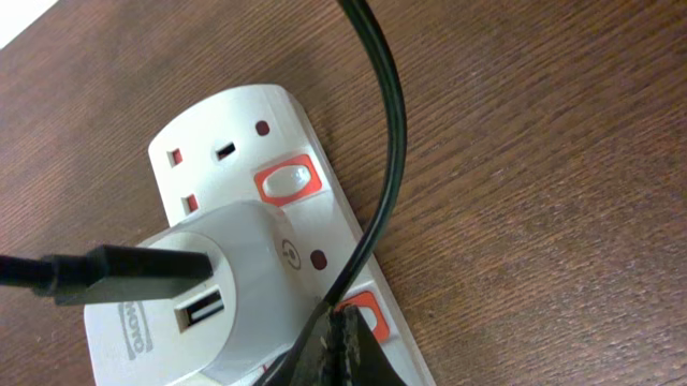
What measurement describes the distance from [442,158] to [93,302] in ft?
0.383

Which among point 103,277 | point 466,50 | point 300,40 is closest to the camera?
point 103,277

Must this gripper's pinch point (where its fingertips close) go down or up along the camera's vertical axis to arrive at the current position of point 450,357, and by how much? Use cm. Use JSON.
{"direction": "down", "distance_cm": 2.4}

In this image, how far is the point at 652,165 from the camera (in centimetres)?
11.4

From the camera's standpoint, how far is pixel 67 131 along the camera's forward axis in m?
0.209

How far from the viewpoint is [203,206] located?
0.137m

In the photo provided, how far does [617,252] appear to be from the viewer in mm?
113

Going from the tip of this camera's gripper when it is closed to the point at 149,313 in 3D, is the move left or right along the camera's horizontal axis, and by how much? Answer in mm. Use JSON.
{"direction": "left", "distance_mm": 52}

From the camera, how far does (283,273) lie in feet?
0.313

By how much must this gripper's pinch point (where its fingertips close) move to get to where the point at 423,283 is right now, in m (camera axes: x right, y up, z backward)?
(0.031, 0.001, -0.034)

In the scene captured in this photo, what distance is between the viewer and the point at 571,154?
4.78 inches

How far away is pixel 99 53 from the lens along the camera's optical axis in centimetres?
21.3

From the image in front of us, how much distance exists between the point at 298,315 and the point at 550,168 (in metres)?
0.099

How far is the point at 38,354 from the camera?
0.182m

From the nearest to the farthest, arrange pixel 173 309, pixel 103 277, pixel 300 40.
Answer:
1. pixel 103 277
2. pixel 173 309
3. pixel 300 40

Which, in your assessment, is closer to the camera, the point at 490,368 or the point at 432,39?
the point at 490,368

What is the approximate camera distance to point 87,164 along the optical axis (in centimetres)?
19.8

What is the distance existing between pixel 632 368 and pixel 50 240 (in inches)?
10.65

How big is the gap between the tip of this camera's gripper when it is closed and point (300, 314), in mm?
11

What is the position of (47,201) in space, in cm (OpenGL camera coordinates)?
(-17.2, -0.5, -20.3)

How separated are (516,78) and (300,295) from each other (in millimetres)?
112

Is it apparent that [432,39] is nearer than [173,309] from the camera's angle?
No

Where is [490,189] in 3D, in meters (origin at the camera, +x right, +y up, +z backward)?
(0.055, 0.001, -0.128)

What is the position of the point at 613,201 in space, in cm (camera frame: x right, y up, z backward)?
(9.1, -0.3, -11.5)

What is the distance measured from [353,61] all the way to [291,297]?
0.107 m

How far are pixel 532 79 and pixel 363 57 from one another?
69 mm

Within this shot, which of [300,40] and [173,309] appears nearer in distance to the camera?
[173,309]
